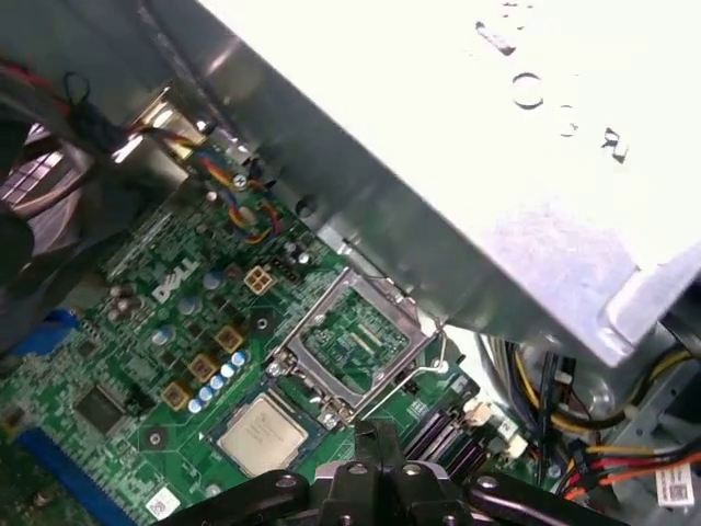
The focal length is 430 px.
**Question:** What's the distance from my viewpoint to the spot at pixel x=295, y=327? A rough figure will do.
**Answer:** 21 cm.

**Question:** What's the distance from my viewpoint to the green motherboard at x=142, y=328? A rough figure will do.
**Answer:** 21 cm.

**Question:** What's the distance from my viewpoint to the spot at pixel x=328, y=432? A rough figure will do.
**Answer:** 21 cm.

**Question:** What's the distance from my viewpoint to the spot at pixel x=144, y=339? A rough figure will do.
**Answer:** 21 cm.

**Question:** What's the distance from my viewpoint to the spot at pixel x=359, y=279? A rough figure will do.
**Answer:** 21 cm.

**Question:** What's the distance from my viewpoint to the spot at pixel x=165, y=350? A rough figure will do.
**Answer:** 21 cm.

